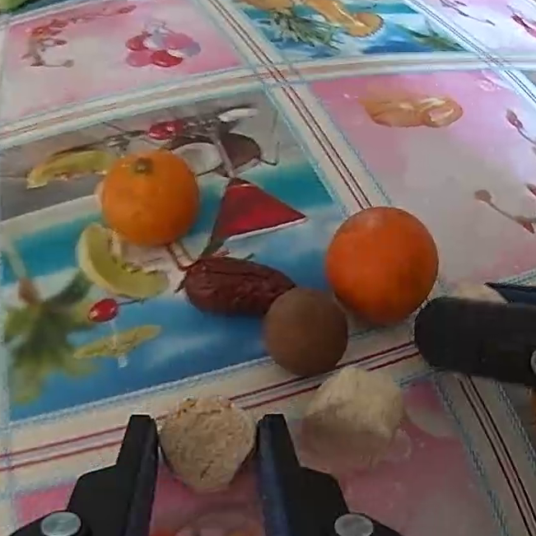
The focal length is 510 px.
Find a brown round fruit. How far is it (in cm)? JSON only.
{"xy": [304, 331], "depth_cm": 12.5}
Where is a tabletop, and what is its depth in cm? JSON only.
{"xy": [415, 158], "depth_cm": 18.6}
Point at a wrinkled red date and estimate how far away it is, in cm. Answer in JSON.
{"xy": [238, 287], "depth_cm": 14.1}
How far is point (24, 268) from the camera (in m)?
0.163
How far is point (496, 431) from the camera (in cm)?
12.3
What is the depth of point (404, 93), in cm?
21.1
